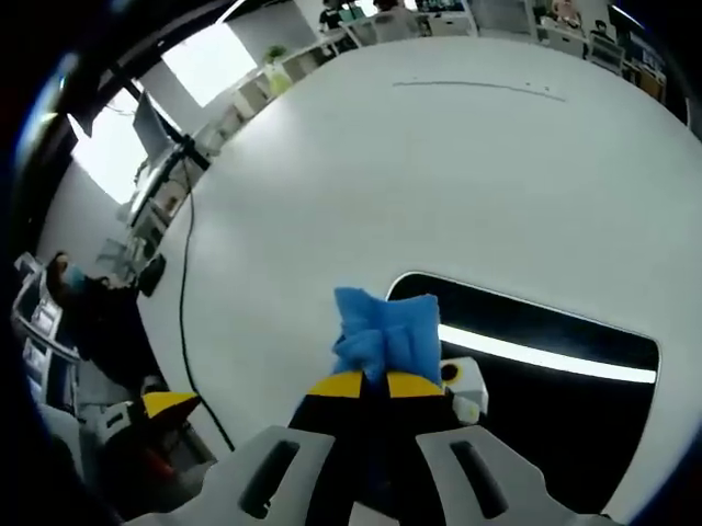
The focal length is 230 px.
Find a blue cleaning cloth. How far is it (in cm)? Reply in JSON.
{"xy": [386, 334], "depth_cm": 11.0}
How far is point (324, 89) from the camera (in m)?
0.428
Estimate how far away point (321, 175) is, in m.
0.244
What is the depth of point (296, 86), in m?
0.570
